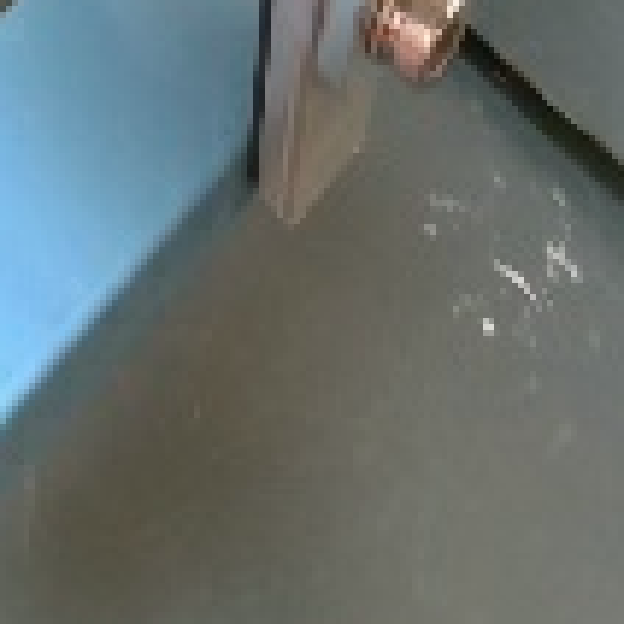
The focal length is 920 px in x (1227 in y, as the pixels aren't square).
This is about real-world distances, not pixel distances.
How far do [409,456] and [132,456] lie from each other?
6.9 cm

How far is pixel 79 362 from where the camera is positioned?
11.9 centimetres

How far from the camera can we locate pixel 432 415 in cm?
24.6

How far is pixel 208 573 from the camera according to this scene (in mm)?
218

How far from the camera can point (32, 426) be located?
0.117 metres

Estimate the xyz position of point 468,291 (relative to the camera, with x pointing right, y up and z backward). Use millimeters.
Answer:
(42, 5, -266)

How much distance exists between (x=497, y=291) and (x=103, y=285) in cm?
16.8

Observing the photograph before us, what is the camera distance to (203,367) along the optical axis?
9.53 inches

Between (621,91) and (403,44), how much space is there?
18.9 cm

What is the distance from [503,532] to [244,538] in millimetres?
62

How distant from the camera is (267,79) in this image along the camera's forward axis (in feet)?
0.389

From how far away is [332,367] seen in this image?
0.248 m

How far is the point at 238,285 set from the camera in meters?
0.255

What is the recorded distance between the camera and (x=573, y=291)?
271mm

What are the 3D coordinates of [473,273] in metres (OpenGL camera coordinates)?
(0.044, 0.008, -0.269)

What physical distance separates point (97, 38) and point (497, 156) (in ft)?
0.591

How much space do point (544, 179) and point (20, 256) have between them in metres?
0.202

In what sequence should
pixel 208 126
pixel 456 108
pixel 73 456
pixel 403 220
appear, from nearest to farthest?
1. pixel 208 126
2. pixel 73 456
3. pixel 403 220
4. pixel 456 108

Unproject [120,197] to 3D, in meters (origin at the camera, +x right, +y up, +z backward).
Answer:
(-0.026, 0.012, -0.124)

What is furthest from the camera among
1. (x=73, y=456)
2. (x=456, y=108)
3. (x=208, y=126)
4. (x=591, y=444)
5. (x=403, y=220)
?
(x=456, y=108)

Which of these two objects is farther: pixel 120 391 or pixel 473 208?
pixel 473 208

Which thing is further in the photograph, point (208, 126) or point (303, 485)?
point (303, 485)
